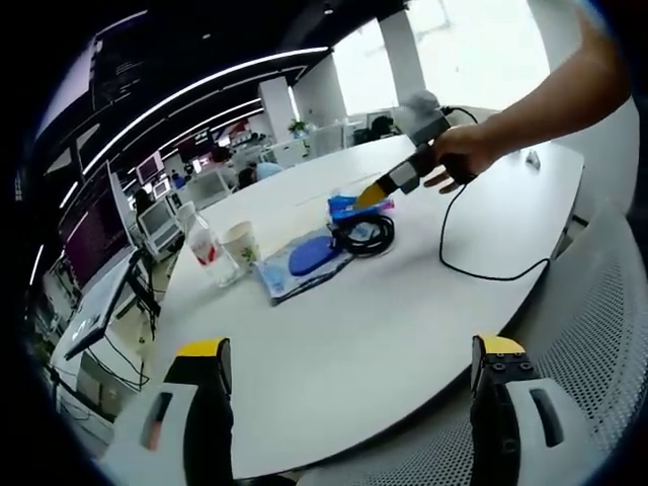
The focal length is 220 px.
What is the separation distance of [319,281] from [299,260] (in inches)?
2.63

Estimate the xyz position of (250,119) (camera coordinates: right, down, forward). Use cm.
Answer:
(-267.2, -371.5, 488.9)

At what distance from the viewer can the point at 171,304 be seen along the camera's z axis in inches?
14.69

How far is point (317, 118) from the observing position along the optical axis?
16.814ft

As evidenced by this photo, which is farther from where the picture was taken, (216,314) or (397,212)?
(397,212)

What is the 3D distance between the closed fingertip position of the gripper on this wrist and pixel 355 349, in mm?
121

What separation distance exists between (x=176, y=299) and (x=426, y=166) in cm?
57.1

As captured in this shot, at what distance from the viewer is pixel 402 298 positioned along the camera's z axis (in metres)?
0.271

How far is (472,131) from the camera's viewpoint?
213 millimetres

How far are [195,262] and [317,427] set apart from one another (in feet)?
1.777

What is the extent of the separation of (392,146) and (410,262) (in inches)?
35.24

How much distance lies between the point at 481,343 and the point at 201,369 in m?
0.135

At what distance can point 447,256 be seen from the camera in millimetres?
309

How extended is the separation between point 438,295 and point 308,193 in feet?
1.767

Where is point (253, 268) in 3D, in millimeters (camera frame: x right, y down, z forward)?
(-177, 37, 393)

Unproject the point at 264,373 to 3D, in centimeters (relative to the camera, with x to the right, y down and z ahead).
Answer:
(-9.8, 15.2, 22.0)

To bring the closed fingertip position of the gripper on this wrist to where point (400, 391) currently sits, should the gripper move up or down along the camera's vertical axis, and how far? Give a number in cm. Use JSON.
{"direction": "down", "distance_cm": 9.0}

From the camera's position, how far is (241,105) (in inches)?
178.94

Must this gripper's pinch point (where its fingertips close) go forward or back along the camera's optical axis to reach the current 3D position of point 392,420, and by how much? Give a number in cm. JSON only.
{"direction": "forward", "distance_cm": 2.7}

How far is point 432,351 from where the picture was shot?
0.654 ft

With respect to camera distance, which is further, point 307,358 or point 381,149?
point 381,149

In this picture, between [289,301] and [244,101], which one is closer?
[289,301]

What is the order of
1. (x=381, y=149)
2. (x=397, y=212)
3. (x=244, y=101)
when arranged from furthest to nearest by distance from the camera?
(x=244, y=101)
(x=381, y=149)
(x=397, y=212)

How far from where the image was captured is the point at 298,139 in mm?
3016

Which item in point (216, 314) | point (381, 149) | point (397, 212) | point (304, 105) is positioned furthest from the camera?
point (304, 105)

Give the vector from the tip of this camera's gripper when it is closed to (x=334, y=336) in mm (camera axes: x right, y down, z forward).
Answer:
(-9, 55, 123)

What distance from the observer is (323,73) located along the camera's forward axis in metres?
3.891
